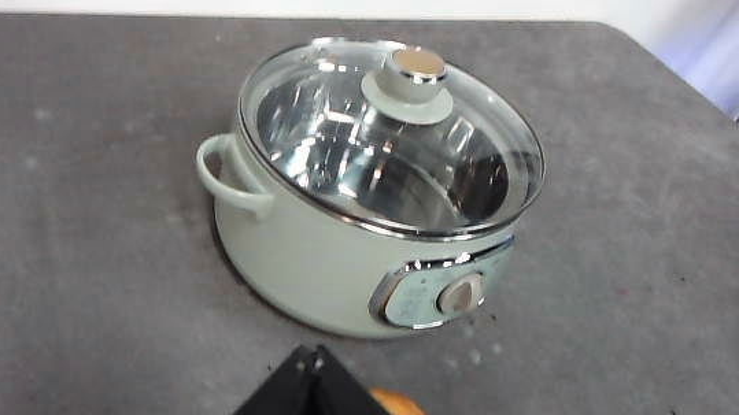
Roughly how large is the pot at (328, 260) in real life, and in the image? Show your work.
Real size ≈ 22.2 cm
Opposite edges: (237, 108), (497, 268)
Size in the image = sqrt((497 - 237)^2 + (268 - 108)^2) = 305 px
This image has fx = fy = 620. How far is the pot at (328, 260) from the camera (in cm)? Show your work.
Depth = focal length * real size / size in the image = 620 * 22.2 / 305 = 45.1 cm
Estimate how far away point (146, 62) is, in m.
0.720
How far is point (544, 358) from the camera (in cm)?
53.9
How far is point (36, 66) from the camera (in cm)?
66.7
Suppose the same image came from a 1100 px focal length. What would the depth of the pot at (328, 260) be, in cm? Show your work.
Depth = focal length * real size / size in the image = 1100 * 22.2 / 305 = 80.1 cm
